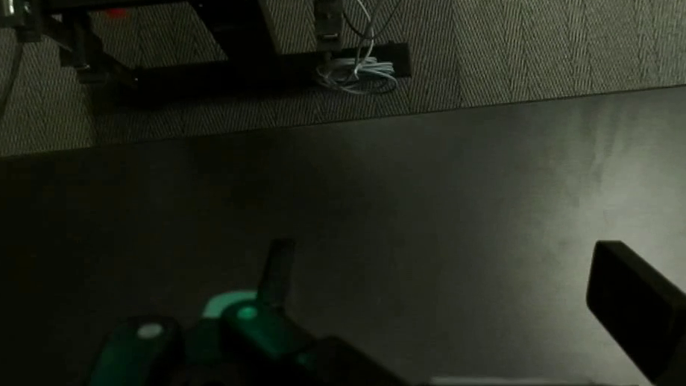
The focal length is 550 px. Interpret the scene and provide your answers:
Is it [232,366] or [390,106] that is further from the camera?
[390,106]

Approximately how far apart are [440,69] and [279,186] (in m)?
0.805

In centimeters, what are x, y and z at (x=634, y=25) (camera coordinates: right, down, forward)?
(64.5, -37.1, 120.6)

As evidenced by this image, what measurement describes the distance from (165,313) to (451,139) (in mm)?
301

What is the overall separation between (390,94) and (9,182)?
33.06 inches

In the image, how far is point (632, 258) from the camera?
142 mm

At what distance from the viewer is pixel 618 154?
49.4 centimetres

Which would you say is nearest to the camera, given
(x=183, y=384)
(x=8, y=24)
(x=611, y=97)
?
(x=183, y=384)

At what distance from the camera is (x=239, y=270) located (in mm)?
494

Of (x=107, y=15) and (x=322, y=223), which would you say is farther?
(x=107, y=15)

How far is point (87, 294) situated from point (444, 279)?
1.053 feet

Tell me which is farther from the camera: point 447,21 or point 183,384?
point 447,21

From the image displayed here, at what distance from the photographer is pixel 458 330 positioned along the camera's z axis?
50.0 centimetres

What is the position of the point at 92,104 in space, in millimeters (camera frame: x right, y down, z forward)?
(-555, -196, 1207)

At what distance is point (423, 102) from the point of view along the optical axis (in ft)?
3.950

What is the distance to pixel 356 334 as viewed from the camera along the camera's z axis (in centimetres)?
49.8

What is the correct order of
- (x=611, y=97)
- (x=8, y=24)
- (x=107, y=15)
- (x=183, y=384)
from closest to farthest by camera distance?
(x=183, y=384), (x=8, y=24), (x=611, y=97), (x=107, y=15)

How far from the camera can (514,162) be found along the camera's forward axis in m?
0.494

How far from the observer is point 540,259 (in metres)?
0.498

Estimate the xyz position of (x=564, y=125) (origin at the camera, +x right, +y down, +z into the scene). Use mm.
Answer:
(200, -61, 492)

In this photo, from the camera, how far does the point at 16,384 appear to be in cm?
49.5

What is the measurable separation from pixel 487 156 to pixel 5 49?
1.166 metres

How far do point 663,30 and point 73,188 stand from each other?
1.245m
